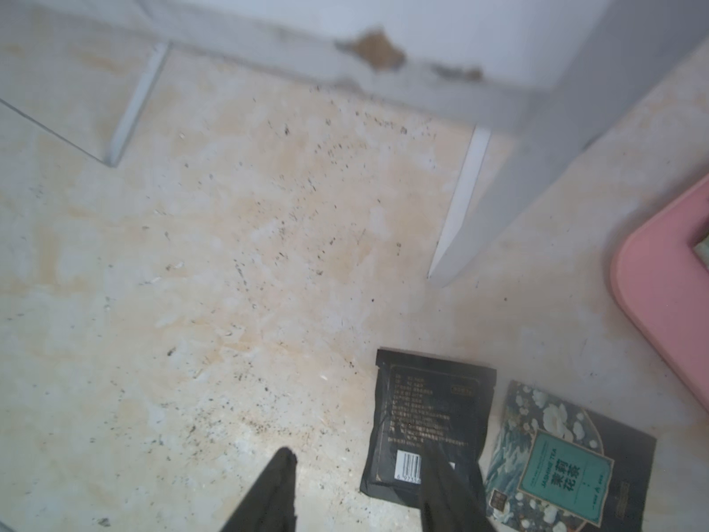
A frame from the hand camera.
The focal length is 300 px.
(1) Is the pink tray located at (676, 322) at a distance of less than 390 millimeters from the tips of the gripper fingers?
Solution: Yes
